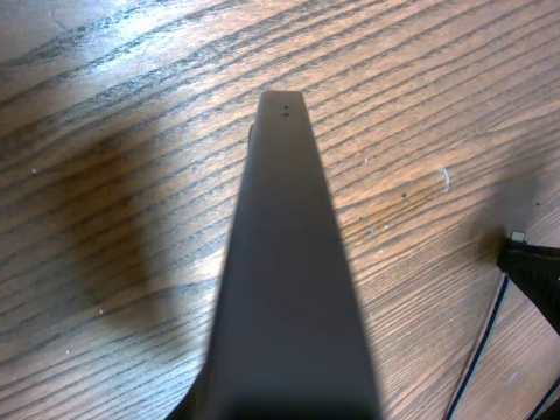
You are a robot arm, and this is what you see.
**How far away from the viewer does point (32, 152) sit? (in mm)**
The z-distance from the camera to point (32, 152) is 113mm.

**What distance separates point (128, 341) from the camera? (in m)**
In this image, the depth of point (128, 341) is roughly 0.150m.

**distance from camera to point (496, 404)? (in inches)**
Point (496, 404) is at a depth of 14.4in.

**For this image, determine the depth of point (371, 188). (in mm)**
Looking through the camera, point (371, 188) is about 195mm away.

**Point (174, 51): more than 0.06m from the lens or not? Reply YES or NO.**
YES.

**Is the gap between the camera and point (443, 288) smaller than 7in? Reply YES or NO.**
NO.

